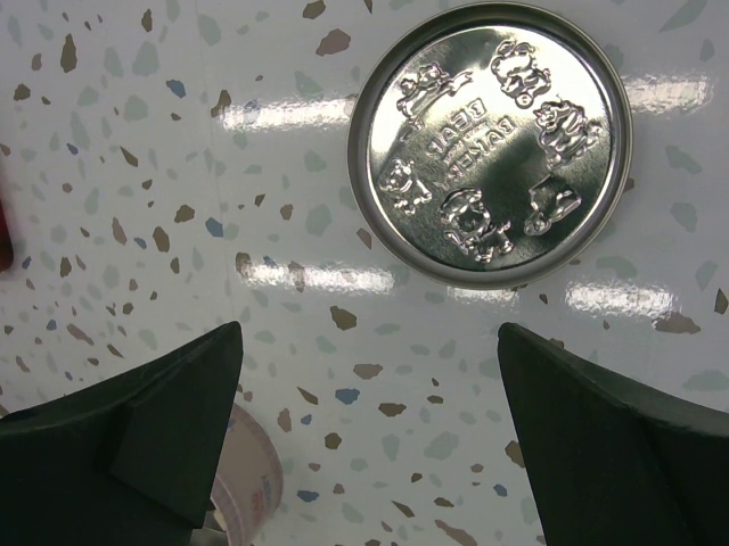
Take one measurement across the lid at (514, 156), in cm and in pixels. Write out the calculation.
Physical size ≈ 13.9 cm
Edge pixels: (366, 82), (614, 206)
Size in the image = √((614 − 366)² + (206 − 82)²) = 277 px
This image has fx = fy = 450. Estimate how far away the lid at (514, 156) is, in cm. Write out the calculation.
Distance from the camera = focal length × physical size / size in the image = 450 × 13.9 / 277 = 22.6 cm
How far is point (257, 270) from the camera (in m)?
0.302
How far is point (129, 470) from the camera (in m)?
0.080
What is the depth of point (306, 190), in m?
0.273
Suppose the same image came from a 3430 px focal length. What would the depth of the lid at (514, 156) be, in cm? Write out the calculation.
Distance from the camera = focal length × physical size / size in the image = 3430 × 13.9 / 277 = 172.1 cm
